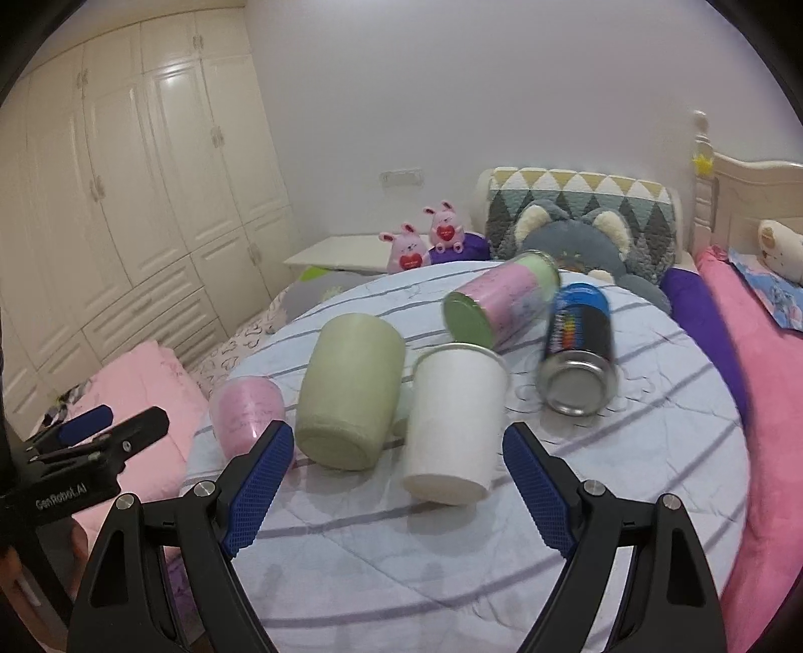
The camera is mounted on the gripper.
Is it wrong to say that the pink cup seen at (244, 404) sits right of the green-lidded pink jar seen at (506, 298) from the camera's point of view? yes
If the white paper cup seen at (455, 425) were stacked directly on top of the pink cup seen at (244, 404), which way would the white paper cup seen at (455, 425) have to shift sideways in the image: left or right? left
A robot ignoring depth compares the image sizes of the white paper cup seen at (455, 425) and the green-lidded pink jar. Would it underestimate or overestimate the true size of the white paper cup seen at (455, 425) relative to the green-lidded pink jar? overestimate
